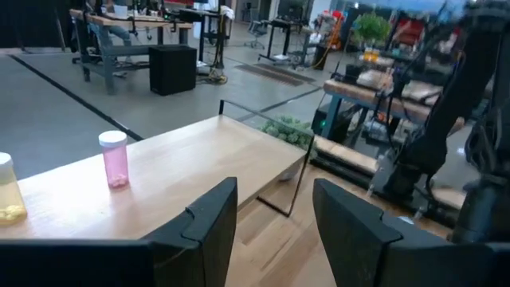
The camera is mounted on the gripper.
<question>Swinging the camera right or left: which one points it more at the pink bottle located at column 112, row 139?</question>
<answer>left</answer>
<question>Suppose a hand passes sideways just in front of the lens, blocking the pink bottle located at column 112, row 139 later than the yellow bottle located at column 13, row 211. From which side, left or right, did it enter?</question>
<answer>left</answer>
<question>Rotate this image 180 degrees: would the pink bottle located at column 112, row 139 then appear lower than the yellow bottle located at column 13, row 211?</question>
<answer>yes</answer>
